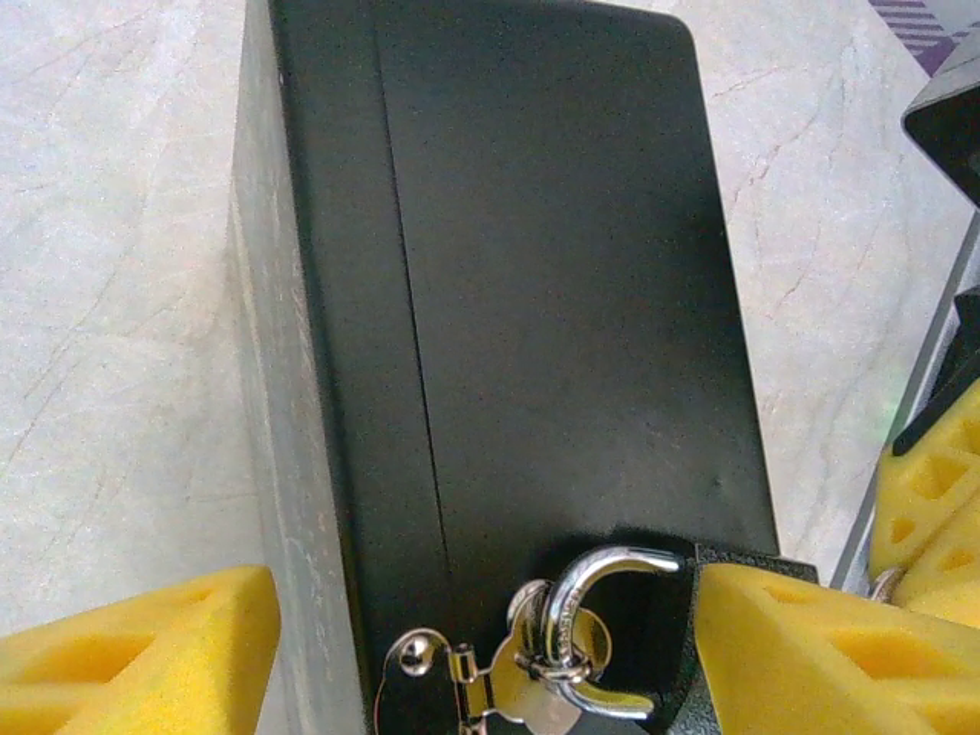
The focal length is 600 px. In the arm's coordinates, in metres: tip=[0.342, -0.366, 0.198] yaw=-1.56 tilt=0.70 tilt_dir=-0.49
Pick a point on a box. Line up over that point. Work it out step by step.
Box: at (521, 276)
Spot straight below the gripper: (484, 595)
Offset right in the picture ≈ 0.007 m
Offset up in the picture ≈ 0.052 m
Picture right, in the arm's axes = (cos(yaw), sin(yaw)) = (cos(-1.56), sin(-1.56)) = (0.011, -1.000)
Picture up, in the arm's axes = (-sin(yaw), cos(yaw)) = (1.000, 0.011)
Move = offset right · picture right + offset up · picture up = 0.007 · (0.011, -1.000) + 0.052 · (1.000, 0.011) = (0.052, -0.006) m
Target = tip + move = (0.342, -0.366) + (0.052, -0.006) = (0.394, -0.372) m
Length of the move = √(0.052² + (-0.006)²) = 0.052 m
Lined up before moving (within 0.02 m)? 0.052 ≥ 0.02, so no
